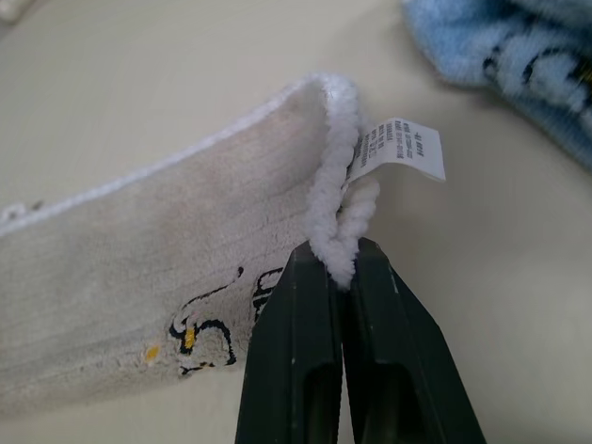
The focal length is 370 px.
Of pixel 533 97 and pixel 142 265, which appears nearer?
pixel 533 97

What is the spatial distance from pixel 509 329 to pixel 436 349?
5.2cm

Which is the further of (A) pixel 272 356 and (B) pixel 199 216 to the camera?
(B) pixel 199 216

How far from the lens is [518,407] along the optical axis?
93 mm

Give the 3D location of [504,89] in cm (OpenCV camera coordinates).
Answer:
(6.5, -4.1, 11.6)

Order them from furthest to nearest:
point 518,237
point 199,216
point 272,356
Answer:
point 199,216, point 518,237, point 272,356

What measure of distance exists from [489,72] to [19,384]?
229 millimetres

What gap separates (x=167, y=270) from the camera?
0.481ft

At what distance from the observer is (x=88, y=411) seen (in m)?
0.15

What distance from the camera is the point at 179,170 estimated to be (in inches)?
6.41

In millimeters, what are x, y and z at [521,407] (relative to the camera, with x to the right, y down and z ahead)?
(57, 47, 93)

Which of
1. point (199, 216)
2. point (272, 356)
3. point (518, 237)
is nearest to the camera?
point (272, 356)

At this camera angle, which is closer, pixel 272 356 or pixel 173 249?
pixel 272 356

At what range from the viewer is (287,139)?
140 millimetres

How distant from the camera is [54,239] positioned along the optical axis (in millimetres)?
193

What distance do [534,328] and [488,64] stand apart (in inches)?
3.10

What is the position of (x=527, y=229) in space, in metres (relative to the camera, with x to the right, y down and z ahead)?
(0.067, 0.002, 0.108)

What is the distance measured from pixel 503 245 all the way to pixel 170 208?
0.408ft

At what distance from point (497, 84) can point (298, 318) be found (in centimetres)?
10.4

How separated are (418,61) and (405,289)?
0.11 metres

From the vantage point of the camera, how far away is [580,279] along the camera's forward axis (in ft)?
0.32

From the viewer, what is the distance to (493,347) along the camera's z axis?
0.329 ft

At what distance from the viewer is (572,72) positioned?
9.5 centimetres
